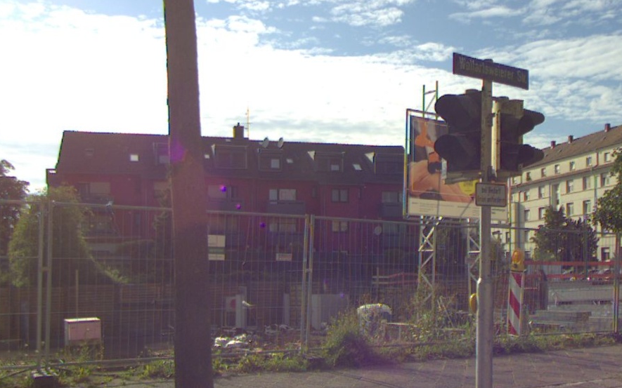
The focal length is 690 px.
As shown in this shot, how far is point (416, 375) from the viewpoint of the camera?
8.33m

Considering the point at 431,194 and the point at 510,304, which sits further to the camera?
the point at 431,194

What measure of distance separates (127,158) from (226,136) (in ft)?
36.2

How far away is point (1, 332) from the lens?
127 ft

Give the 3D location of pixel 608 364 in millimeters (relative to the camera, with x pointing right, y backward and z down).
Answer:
(4089, -9391, 2250)

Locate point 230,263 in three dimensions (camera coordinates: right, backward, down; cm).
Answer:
(-597, -5081, 496)

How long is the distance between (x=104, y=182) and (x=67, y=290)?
814 inches

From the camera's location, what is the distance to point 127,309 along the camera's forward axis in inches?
1679

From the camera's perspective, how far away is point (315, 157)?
66.4m

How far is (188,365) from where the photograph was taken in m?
5.17

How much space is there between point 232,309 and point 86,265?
33.2ft

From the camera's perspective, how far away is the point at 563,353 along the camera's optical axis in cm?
1025

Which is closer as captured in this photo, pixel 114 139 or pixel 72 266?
pixel 72 266

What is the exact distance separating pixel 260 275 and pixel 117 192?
18.7 meters

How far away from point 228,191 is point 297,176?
22.4ft

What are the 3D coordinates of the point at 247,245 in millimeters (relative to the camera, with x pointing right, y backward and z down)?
(-5253, -57284, 4078)

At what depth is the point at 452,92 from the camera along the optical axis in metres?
6.70

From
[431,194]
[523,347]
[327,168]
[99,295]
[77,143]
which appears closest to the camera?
[523,347]

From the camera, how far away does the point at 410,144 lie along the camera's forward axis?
1398 cm

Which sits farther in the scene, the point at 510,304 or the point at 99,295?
the point at 99,295

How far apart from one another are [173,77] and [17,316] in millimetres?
38199

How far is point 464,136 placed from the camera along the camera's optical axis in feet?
22.0

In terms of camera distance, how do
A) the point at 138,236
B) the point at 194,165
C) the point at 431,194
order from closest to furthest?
the point at 194,165
the point at 431,194
the point at 138,236
